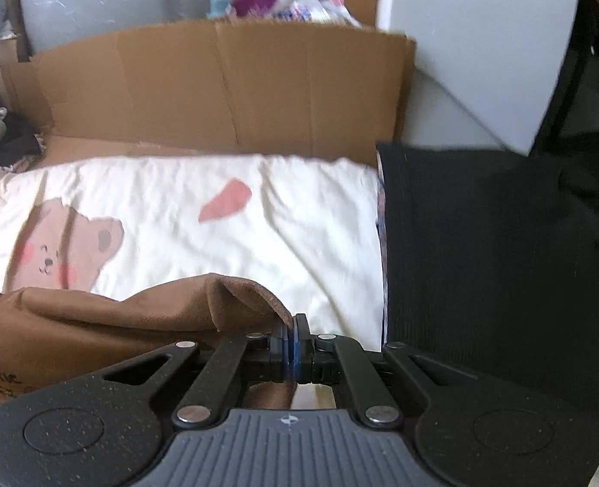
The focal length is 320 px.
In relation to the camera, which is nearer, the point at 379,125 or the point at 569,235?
the point at 569,235

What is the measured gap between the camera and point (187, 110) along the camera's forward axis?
0.450 metres

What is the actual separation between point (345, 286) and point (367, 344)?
0.064m

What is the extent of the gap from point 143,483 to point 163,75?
0.513 meters

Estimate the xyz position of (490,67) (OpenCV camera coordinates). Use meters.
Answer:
(0.235, -0.215, 0.298)

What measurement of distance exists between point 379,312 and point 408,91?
10.08 inches

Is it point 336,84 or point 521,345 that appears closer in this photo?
point 521,345

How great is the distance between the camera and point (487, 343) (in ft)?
0.613

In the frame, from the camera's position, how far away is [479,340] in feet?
0.618

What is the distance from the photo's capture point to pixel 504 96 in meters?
0.318

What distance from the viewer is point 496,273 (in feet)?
0.687

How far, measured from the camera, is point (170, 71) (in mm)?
403

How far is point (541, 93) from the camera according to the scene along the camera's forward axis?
0.296m

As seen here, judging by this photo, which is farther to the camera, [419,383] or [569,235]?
[569,235]

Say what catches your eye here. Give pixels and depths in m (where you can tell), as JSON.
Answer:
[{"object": "brown garment", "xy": [78, 319]}, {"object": "folded black garment", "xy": [489, 262], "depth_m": 0.214}, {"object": "cream bedsheet", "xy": [252, 229], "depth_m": 0.362}]

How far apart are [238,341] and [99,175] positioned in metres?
0.478

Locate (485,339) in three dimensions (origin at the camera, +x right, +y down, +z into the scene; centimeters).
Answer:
(12.9, 6.5, 18.9)

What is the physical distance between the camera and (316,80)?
352 mm
